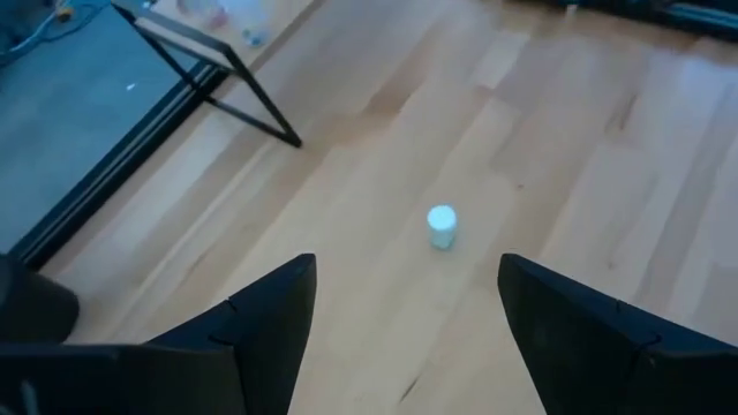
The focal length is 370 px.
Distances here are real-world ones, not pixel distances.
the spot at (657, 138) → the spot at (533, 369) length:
461 millimetres
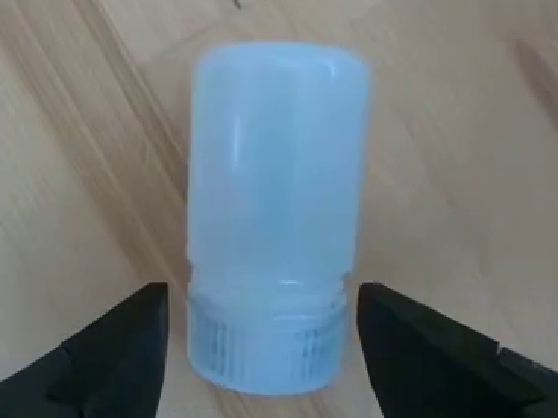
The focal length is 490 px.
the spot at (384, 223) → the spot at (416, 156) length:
17 millimetres
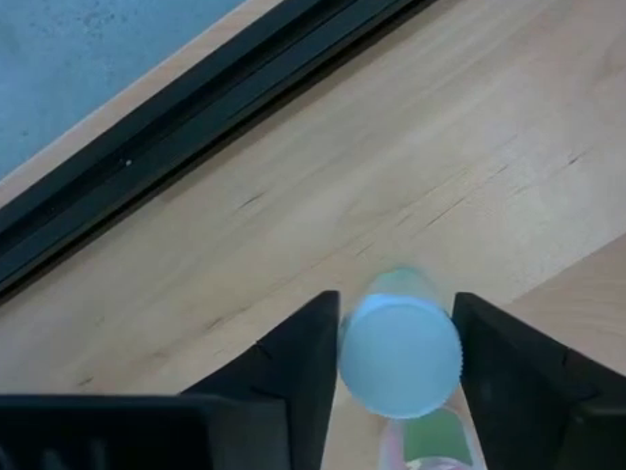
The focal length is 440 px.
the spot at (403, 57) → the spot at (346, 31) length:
23 millimetres
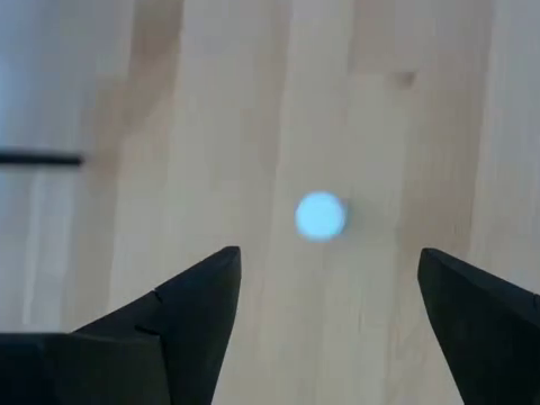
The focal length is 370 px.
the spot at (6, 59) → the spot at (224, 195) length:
263 millimetres
